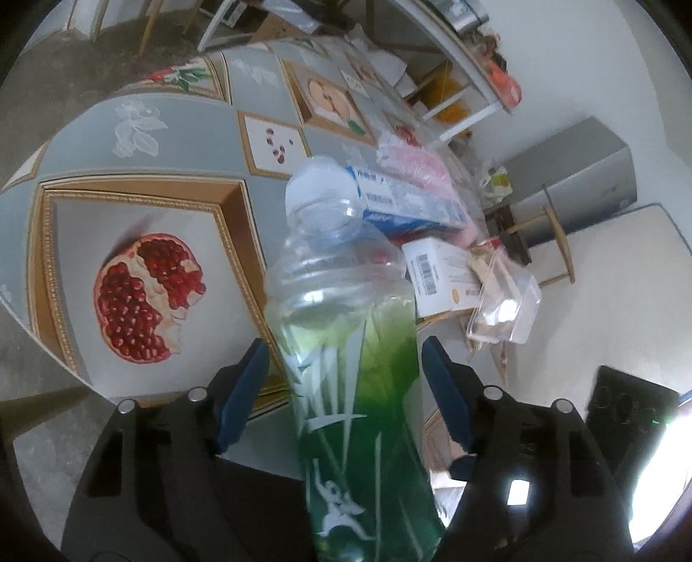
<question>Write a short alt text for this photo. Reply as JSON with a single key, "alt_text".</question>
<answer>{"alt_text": "A gripper around a clear plastic bottle with a green wrap, beside a table covered in a fruit-print cloth with boxes on it."}</answer>
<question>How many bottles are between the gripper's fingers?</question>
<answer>Just one</answer>
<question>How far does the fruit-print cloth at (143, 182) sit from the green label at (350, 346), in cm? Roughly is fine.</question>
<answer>13</answer>
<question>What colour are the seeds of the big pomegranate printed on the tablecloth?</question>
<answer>The pomegranate seeds are dark red.</answer>
